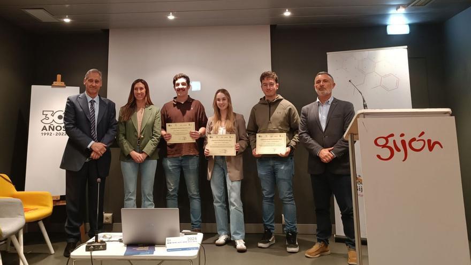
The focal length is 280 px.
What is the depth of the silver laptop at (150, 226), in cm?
158.1
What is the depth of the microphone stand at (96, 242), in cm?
154.3
